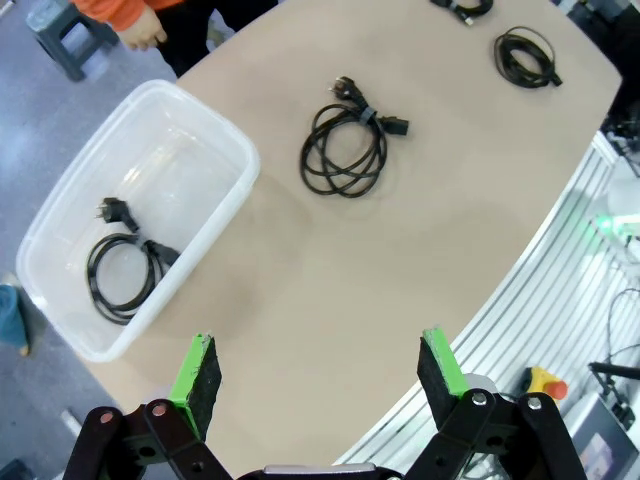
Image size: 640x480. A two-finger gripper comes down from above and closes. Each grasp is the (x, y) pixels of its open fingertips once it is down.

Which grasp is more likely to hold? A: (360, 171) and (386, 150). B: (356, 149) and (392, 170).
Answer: B

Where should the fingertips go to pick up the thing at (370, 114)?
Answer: [[358, 151], [388, 171]]

